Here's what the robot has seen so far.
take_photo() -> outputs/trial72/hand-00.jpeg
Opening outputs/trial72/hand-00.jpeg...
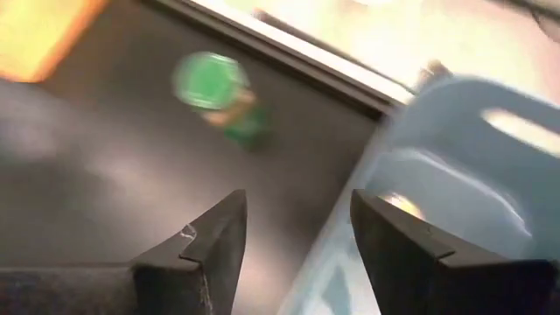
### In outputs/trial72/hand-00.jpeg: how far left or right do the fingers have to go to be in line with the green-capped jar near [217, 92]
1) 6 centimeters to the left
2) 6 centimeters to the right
1)

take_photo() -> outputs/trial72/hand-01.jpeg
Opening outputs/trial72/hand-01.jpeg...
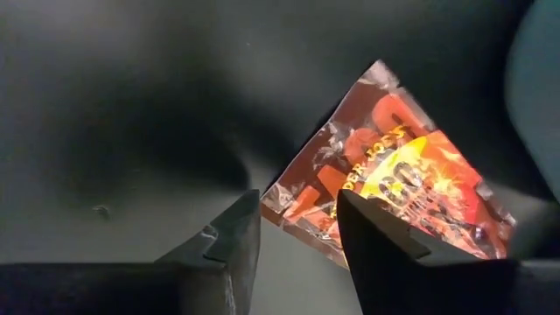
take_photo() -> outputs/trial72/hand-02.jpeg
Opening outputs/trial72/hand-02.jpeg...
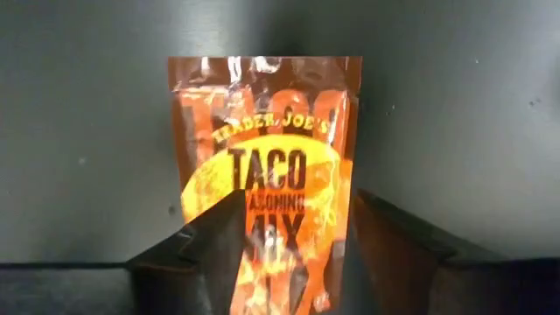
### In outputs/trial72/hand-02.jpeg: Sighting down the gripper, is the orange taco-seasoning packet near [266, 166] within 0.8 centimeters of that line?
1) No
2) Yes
1)

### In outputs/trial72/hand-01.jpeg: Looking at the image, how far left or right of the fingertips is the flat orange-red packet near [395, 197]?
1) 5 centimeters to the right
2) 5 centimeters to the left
1)

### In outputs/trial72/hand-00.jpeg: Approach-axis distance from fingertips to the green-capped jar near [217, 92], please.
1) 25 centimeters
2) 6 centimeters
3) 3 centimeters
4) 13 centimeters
4)

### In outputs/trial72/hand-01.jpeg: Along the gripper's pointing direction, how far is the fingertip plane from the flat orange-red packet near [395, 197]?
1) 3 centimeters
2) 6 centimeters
1)

